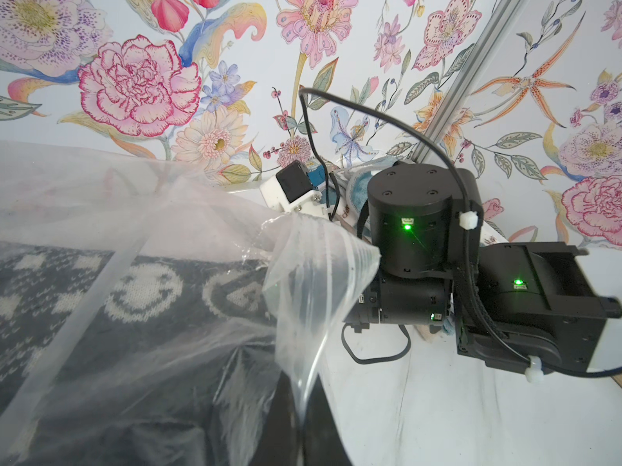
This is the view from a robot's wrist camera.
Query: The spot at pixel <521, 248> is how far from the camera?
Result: 21.1 centimeters
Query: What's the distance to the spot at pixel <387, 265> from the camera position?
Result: 19.1 centimeters
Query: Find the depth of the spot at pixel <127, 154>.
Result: 40.5 centimeters
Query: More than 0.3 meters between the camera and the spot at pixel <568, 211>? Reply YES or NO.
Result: YES
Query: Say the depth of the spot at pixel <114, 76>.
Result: 33.9 centimeters
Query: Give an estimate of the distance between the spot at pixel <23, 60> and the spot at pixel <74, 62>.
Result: 4.6 centimeters
